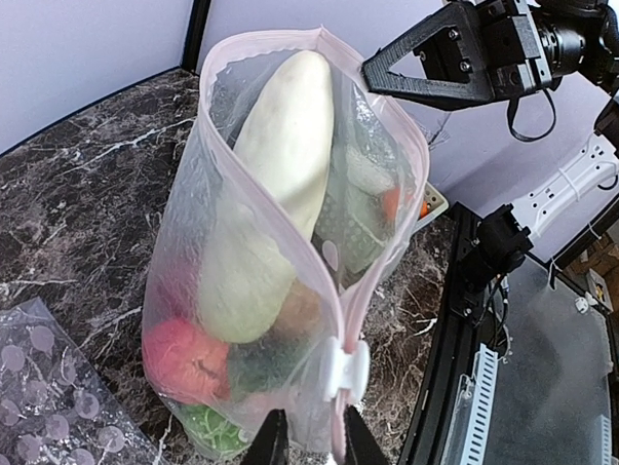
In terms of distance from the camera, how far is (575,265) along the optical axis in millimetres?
2384

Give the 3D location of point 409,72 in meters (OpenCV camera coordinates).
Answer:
(0.194, -0.311, 0.620)

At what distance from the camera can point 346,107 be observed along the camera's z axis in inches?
7.91

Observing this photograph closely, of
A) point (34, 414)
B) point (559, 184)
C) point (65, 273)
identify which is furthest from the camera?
point (559, 184)

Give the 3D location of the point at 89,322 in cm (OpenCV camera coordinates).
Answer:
(-23.7, 9.7, 32.1)

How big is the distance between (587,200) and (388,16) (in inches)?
21.91

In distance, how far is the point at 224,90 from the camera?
0.189 m

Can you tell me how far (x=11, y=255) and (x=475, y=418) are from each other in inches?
25.08

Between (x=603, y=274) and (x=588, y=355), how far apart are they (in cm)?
272.9

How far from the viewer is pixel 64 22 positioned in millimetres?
399

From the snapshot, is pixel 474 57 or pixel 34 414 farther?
pixel 34 414

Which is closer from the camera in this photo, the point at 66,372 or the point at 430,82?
the point at 430,82

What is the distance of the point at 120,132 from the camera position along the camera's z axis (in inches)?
20.56

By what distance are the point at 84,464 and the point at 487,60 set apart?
0.449 m

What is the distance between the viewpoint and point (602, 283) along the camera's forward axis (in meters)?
2.355

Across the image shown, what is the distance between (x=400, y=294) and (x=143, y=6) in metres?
0.702

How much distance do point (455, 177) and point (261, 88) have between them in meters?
0.612

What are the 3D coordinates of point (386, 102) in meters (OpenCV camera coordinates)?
(0.043, -0.073, 0.186)

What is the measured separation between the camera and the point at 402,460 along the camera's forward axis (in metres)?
0.335

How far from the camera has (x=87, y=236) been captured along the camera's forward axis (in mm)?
384

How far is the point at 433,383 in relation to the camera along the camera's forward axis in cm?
41.9

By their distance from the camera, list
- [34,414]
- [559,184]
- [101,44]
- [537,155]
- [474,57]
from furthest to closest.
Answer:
[537,155], [101,44], [559,184], [34,414], [474,57]

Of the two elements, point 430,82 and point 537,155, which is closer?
point 430,82
